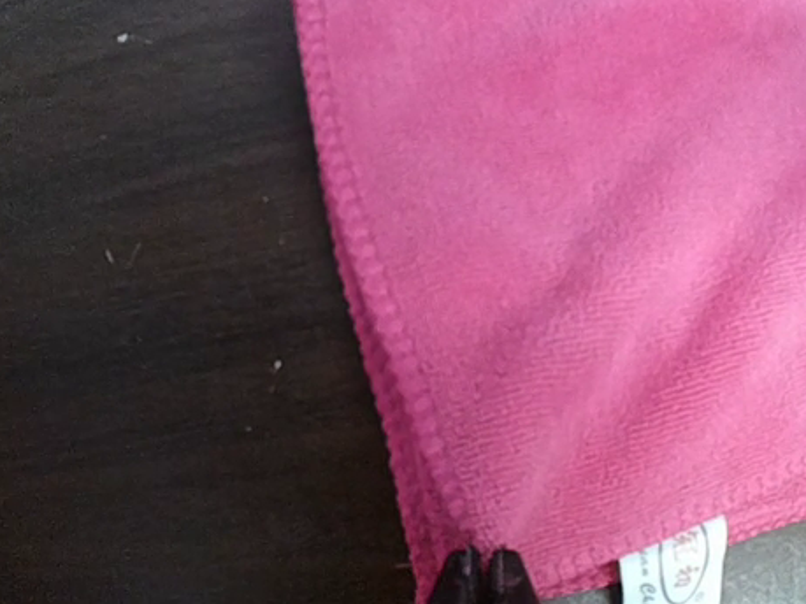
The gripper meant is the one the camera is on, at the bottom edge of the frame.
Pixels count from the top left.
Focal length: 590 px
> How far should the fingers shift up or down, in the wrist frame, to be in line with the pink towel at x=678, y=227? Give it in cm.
4.6 cm up.
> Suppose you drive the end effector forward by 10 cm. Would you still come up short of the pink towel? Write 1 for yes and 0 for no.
0
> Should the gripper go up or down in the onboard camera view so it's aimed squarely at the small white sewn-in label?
Down.
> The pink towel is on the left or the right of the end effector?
Right.
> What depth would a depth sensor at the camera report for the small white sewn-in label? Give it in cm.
Around 10.5 cm.
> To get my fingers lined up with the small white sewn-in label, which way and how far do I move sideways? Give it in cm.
3.8 cm to the right.
